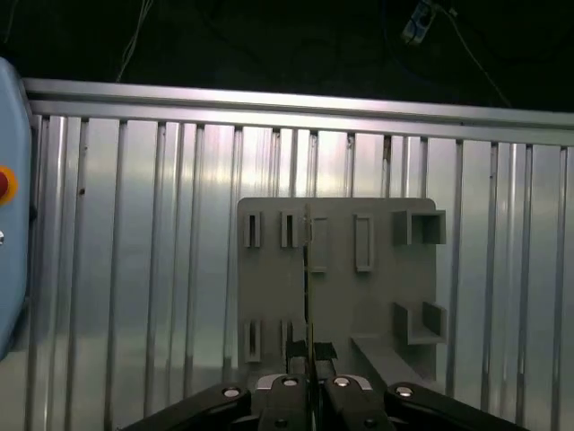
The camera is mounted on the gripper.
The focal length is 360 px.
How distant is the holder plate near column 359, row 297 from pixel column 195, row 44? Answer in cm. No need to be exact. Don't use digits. One hundred eight centimetres.
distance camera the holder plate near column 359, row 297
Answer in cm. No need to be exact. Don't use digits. Thirty-six centimetres.
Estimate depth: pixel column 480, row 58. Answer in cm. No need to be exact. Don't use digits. One hundred twenty centimetres.
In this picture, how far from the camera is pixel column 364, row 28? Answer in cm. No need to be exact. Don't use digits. One hundred seventeen centimetres.
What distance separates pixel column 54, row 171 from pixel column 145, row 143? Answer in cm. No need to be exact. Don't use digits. Ten centimetres.
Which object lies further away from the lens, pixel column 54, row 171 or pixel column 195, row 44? Pixel column 195, row 44.
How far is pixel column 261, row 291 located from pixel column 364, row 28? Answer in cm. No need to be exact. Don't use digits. One hundred twelve centimetres.
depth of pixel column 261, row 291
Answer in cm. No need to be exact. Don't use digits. Thirty-six centimetres.
